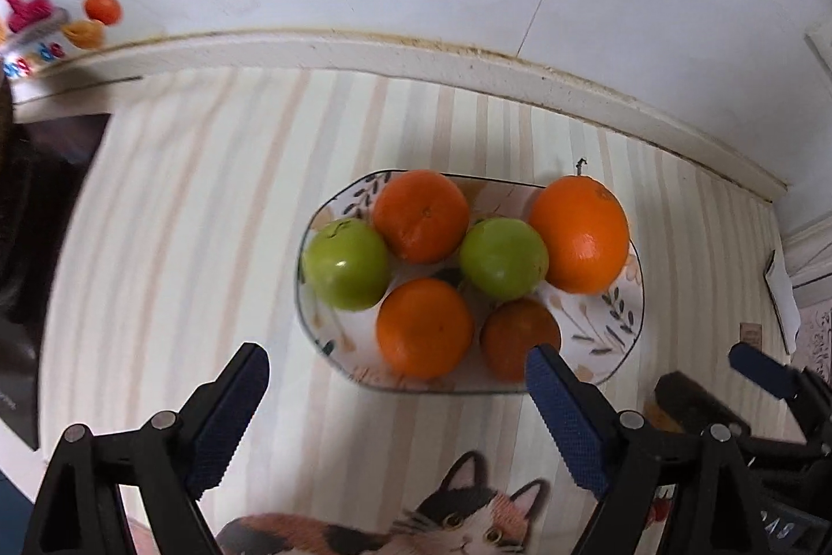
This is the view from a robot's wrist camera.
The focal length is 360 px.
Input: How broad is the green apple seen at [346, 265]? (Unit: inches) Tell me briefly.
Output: Close to 2.2 inches.
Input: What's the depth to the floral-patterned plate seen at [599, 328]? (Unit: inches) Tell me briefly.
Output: 10.0 inches, roughly.
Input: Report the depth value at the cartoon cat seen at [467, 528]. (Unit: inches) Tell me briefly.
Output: Close to 8.3 inches.
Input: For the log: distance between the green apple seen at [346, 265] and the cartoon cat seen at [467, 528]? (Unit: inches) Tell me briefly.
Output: Around 9.0 inches, point to point.
